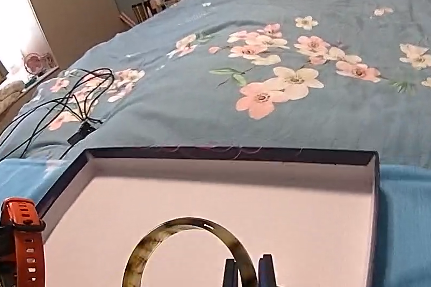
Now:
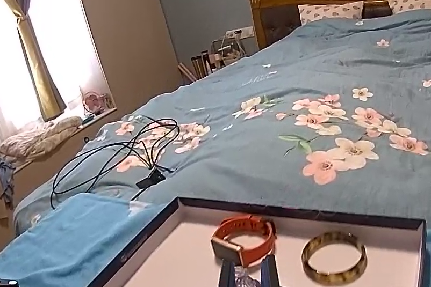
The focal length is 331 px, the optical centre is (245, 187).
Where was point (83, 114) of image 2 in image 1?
[25, 77]
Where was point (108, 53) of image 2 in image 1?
[46, 12]
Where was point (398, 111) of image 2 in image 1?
[346, 39]
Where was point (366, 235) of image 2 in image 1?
[308, 175]
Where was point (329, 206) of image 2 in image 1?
[266, 143]
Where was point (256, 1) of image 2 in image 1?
out of view
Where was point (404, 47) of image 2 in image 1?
out of view
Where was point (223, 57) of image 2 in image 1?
[165, 1]
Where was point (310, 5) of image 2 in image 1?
out of view
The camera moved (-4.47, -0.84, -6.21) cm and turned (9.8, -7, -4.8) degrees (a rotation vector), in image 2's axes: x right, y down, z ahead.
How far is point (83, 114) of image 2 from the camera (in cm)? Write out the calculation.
In image 1: (25, 77)
Lens distortion: too large to triangulate
Estimated depth ≈ 240.8 cm
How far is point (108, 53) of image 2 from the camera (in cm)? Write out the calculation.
In image 1: (46, 12)
Lens distortion: too large to triangulate
Estimated depth ≈ 232.3 cm
